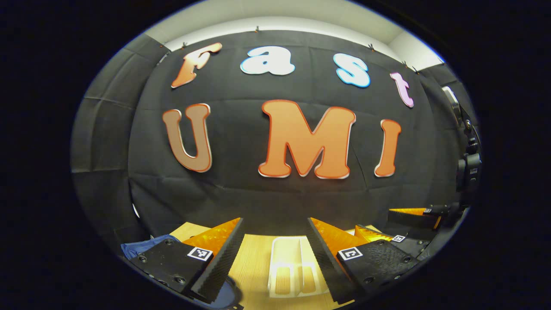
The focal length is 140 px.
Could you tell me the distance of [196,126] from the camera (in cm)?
42.0

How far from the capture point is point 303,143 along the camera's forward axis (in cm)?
47.3

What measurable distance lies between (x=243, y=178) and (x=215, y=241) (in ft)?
1.445

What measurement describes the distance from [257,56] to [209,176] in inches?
24.47

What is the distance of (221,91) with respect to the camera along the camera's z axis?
0.450 meters

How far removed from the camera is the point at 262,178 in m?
0.516

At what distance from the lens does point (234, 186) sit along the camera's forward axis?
1.738 ft

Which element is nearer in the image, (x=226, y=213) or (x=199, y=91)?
(x=199, y=91)

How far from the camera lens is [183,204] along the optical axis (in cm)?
57.2

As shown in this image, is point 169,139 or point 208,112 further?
point 169,139

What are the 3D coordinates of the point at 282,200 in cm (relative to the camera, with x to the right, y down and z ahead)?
(3.1, 19.9, 54.3)

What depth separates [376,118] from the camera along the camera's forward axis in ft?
1.488

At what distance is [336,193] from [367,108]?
1.442 feet

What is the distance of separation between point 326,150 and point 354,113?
210mm

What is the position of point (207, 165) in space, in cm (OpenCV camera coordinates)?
(-26.4, 3.2, 49.4)

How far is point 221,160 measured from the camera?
1.644 feet
